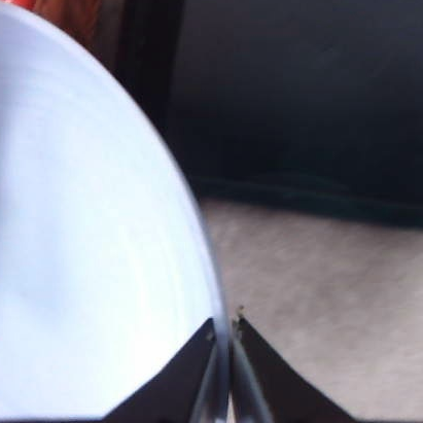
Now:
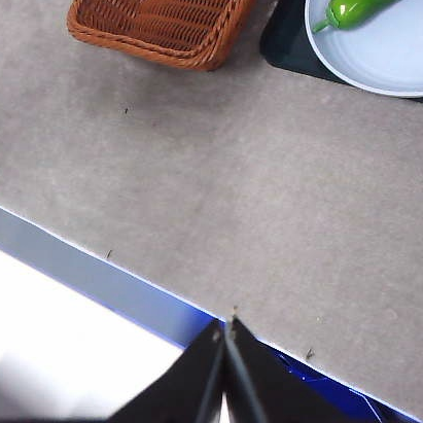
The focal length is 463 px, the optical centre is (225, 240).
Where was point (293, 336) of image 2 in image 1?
out of view
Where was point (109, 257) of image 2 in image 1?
out of view
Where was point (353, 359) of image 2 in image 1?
out of view
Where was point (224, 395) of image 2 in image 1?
on the gripper
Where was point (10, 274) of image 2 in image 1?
out of view
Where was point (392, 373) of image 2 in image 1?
out of view
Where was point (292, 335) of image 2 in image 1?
out of view
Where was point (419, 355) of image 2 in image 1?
out of view
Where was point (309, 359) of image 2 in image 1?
out of view
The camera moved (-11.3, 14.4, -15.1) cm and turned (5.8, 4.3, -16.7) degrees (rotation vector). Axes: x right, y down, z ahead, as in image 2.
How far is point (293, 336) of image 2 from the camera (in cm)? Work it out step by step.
In image 1: out of view, so can't triangulate
Estimated depth ≈ 37.1 cm
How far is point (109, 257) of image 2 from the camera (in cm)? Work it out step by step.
In image 1: out of view, so can't triangulate
Estimated depth ≈ 46.0 cm
